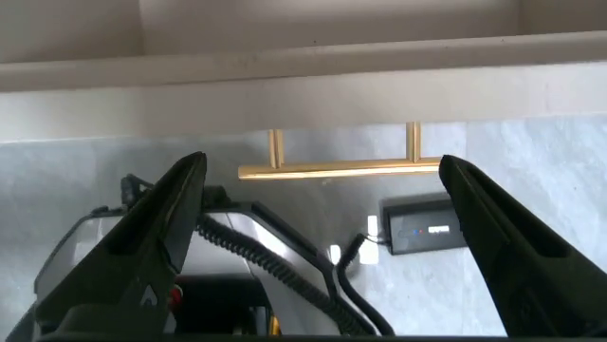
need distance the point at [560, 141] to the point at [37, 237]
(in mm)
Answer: 1175
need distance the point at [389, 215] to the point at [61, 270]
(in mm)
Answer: 565
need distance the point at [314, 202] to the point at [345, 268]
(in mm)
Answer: 161
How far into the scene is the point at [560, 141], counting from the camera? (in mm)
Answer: 642
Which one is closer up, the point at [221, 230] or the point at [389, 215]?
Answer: point at [221, 230]
